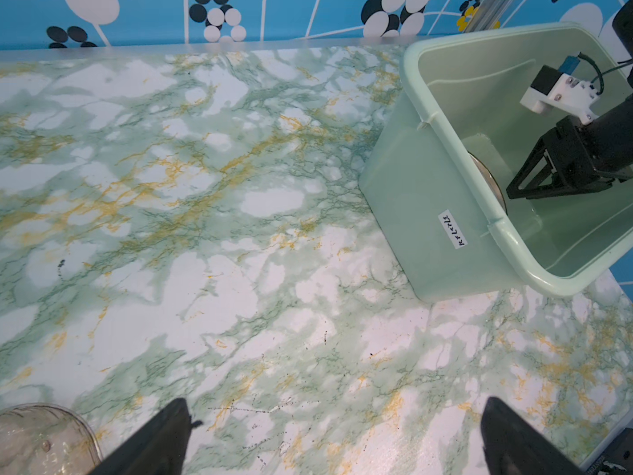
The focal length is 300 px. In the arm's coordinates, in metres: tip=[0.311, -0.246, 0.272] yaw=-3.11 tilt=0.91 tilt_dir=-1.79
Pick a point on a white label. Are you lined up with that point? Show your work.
White label: pixel (445, 217)
Spot straight below the gripper: (259, 391)
Error right in the picture ≈ 0.162 m
Error up in the picture ≈ 0.152 m
Picture right, in the arm's axes = (cos(yaw), sin(yaw)) = (cos(-3.11), sin(-3.11)) = (-1.000, -0.032)
Picture up, in the arm's axes = (-sin(yaw), cos(yaw)) = (0.032, -1.000)
Move = error right × picture right + error up × picture up = 0.162 × (-1.000, -0.032) + 0.152 × (0.032, -1.000) = (-0.157, -0.157) m
Goal = tip + move = (0.311, -0.246) + (-0.157, -0.157) = (0.154, -0.403) m
Distance to move = √((-0.157)² + (-0.157)²) = 0.222 m
Lined up (within 0.02 m)? 0.222 ≥ 0.02, so no
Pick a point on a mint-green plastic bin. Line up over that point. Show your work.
Mint-green plastic bin: pixel (450, 91)
Spot straight below the gripper: (259, 391)
Error right in the picture ≈ 0.195 m
Error up in the picture ≈ 0.320 m
Picture right, in the arm's axes = (cos(yaw), sin(yaw)) = (cos(-3.11), sin(-3.11)) = (-1.000, -0.032)
Picture up, in the arm's axes = (-sin(yaw), cos(yaw)) = (0.032, -1.000)
Move = error right × picture right + error up × picture up = 0.195 × (-1.000, -0.032) + 0.320 × (0.032, -1.000) = (-0.185, -0.326) m
Goal = tip + move = (0.311, -0.246) + (-0.185, -0.326) = (0.126, -0.572) m
Distance to move = √((-0.185)² + (-0.326)²) = 0.375 m
Lined up before the move (within 0.02 m)? 0.375 ≥ 0.02, so no
